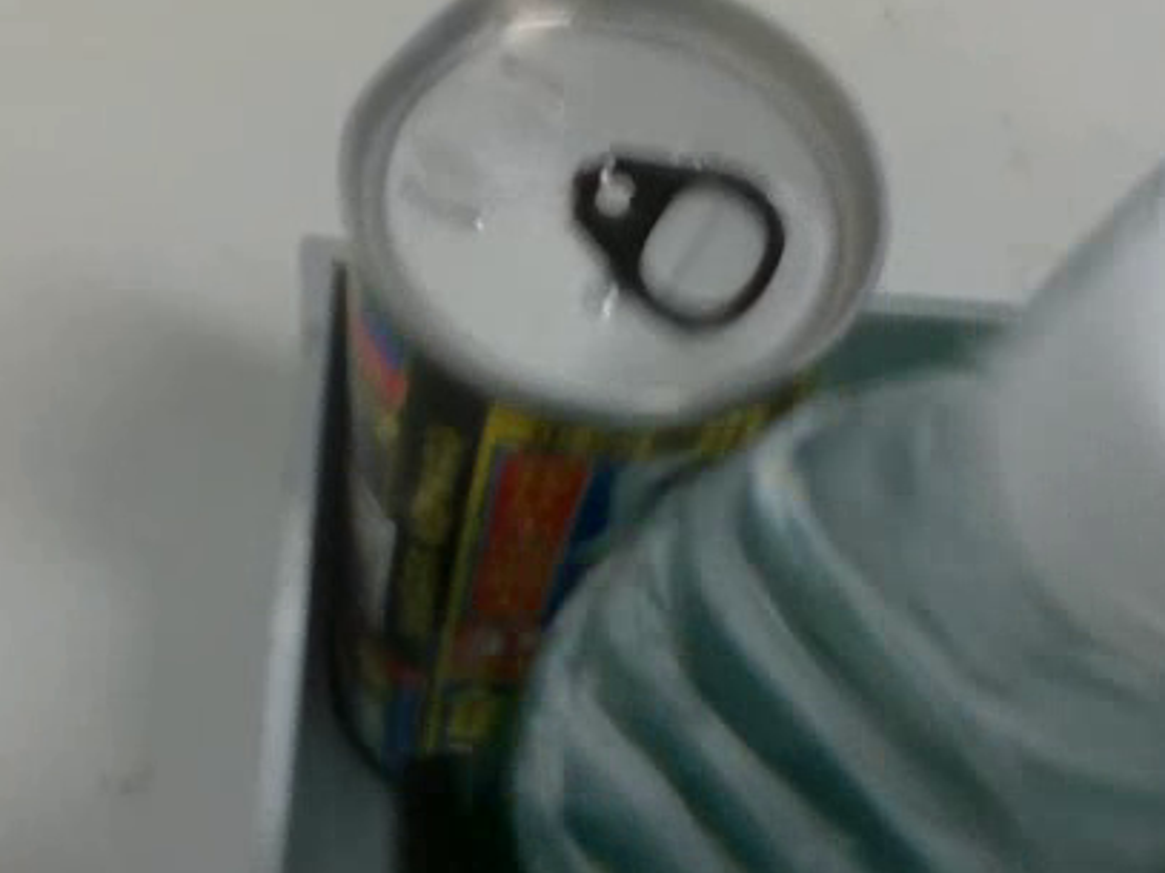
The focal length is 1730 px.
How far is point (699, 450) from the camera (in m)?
0.165
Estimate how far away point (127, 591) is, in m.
0.296
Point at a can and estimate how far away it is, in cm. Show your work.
Location: (616, 193)
Edge pixels: (341, 182), (677, 480)
Span in pixels = √((677 - 341)² + (480 - 182)²) = 449 px
Actual span ≈ 4.2 cm
Distance = focal length × actual span / span in pixels = 1730 × 4.2 / 449 = 16.2 cm
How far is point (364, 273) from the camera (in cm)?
15.6
